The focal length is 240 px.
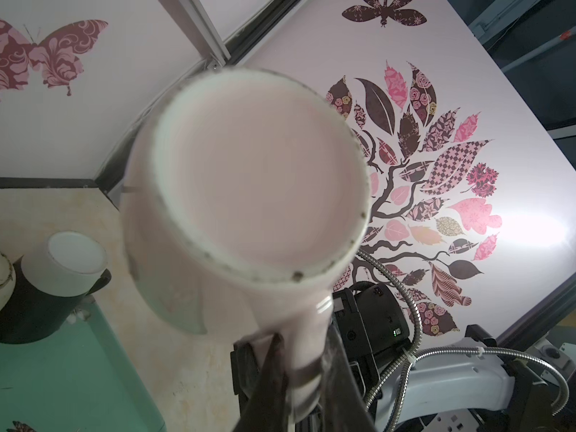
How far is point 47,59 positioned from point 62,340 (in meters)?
0.38

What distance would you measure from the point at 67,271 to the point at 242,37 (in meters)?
0.58

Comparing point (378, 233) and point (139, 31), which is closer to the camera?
point (139, 31)

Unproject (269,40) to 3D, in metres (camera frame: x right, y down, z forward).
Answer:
(-0.048, -0.434, 0.628)

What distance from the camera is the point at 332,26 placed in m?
0.61

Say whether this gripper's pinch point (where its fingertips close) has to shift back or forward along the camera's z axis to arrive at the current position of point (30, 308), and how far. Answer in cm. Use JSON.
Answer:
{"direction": "forward", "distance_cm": 19.2}

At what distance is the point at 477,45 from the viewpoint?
23.11 inches

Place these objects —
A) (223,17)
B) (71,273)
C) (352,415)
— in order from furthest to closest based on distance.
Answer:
(223,17) > (71,273) > (352,415)

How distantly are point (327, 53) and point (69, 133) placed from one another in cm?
60.5

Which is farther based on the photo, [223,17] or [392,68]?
[392,68]

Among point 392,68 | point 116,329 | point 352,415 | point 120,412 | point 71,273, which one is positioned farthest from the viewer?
point 392,68

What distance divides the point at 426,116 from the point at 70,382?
830 millimetres

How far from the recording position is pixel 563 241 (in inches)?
24.56

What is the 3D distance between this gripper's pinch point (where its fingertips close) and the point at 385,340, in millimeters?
186

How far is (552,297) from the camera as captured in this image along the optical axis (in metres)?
0.64

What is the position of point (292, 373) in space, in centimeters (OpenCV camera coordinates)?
(0.2, 4.4, 7.5)

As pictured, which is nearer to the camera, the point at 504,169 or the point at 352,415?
the point at 352,415

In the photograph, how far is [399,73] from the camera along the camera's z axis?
2.006 ft

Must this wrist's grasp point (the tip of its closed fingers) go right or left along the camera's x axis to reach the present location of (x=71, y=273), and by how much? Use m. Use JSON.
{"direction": "left", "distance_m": 0.255}

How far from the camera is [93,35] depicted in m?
0.39

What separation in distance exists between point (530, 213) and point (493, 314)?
281 mm

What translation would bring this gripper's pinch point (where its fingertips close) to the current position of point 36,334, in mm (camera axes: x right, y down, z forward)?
(-303, 84, 212)

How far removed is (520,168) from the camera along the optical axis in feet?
2.00

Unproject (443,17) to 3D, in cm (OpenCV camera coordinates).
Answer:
(40.2, -48.0, 58.7)

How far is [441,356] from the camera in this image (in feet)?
1.02

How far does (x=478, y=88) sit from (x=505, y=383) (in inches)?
25.07

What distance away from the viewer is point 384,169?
25.19 inches
